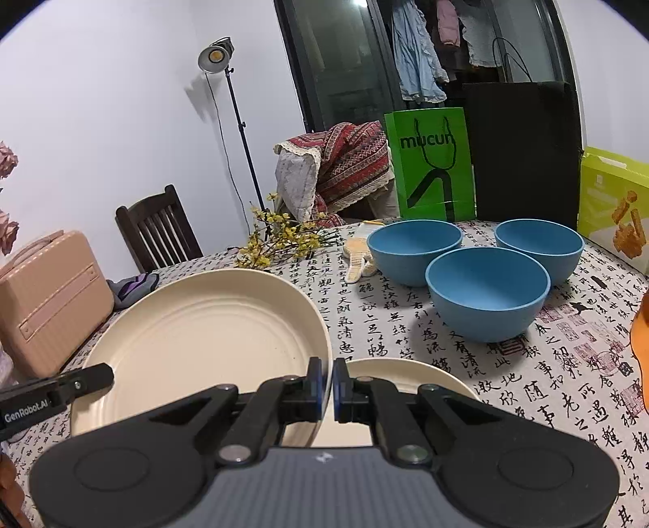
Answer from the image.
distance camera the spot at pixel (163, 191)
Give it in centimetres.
Approximately 118.7 centimetres.
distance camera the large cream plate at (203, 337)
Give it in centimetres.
Approximately 20.4 centimetres.
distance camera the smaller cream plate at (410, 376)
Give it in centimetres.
Approximately 25.7 centimetres.
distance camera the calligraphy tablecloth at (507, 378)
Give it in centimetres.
Approximately 26.4 centimetres.
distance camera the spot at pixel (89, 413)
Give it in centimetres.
Approximately 14.7 centimetres.
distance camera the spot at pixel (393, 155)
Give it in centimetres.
Approximately 64.9 centimetres.
